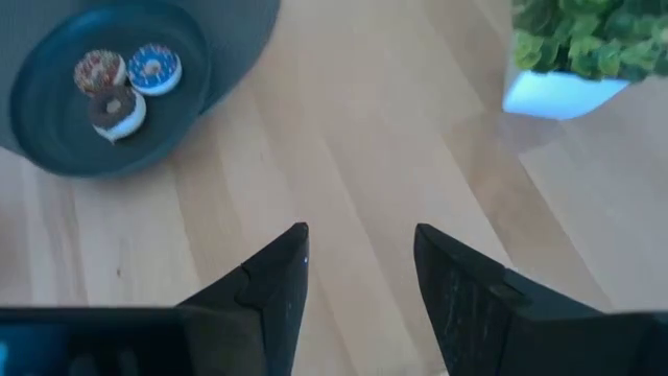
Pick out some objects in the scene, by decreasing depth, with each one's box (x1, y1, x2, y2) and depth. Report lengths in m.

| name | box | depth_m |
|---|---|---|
| dark round plate | [10, 1, 211, 178] | 0.316 |
| small donut | [74, 50, 126, 96] | 0.314 |
| small donut | [128, 44, 183, 96] | 0.311 |
| small donut | [89, 86, 146, 143] | 0.296 |
| green potted plant | [504, 0, 668, 119] | 0.199 |

